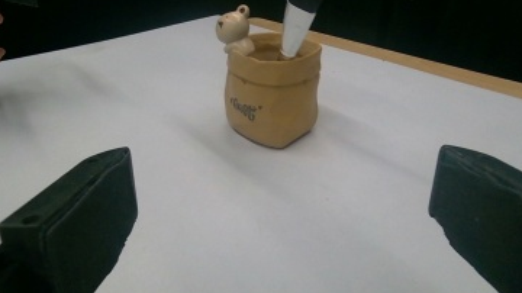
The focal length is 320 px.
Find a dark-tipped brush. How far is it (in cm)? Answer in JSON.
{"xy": [302, 7], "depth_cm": 19.2}
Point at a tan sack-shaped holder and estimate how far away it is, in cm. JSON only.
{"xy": [273, 97], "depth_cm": 24.3}
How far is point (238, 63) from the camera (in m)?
0.246
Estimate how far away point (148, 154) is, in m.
0.271
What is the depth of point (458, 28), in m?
1.671
